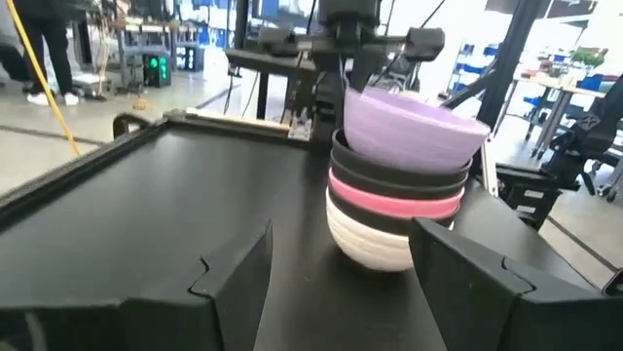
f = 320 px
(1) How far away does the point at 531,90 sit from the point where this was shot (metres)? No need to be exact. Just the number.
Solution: 4.7
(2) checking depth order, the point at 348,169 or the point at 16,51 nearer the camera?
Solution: point at 348,169
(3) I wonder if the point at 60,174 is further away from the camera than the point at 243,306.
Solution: yes
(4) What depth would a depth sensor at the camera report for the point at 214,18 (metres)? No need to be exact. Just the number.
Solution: 5.2
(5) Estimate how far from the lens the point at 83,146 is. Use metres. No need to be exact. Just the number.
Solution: 2.6
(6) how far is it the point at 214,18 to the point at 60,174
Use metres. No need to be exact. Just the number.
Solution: 5.7
